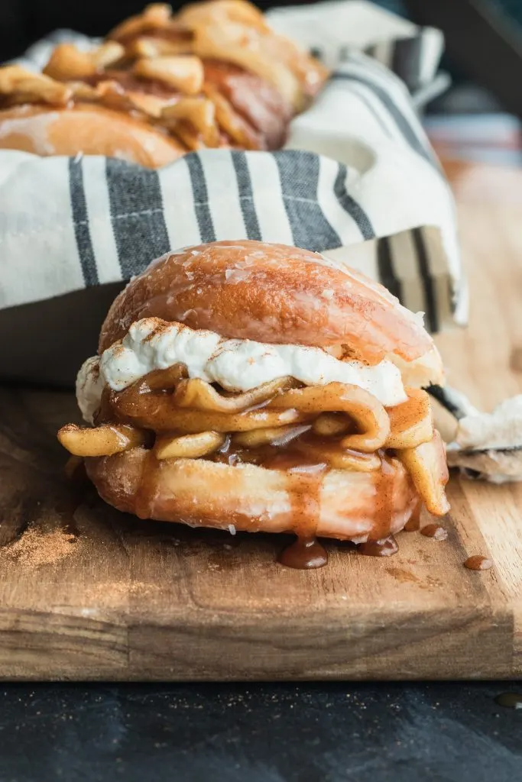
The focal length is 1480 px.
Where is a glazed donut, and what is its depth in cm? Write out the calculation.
Pixel: (261, 396)
Edge pixels: (83, 365), (436, 434)
Size in pixels = sqrt((436 - 83)^2 + (434 - 365)^2) = 360 px
Actual size ≈ 9.3 cm
Distance from the camera = focal length * actual size / size in pixels = 1480 * 9.3 / 360 = 38.2 cm
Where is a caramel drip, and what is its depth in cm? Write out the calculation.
Pixel: (303, 513)
Edge pixels: (293, 460), (306, 569)
Size in pixels = sqrt((306 - 293)^2 + (569 - 460)^2) = 110 px
Actual size ≈ 2.8 cm
Distance from the camera = focal length * actual size / size in pixels = 1480 * 2.8 / 110 = 37.7 cm
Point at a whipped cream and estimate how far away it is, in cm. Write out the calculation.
Pixel: (225, 364)
Edge pixels: (89, 360), (398, 371)
Size in pixels = sqrt((398 - 89)^2 + (371 - 360)^2) = 309 px
Actual size ≈ 8.0 cm
Distance from the camera = focal length * actual size / size in pixels = 1480 * 8.0 / 309 = 38.3 cm
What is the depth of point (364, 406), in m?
0.371
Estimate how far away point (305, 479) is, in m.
0.375
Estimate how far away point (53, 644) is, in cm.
35.7
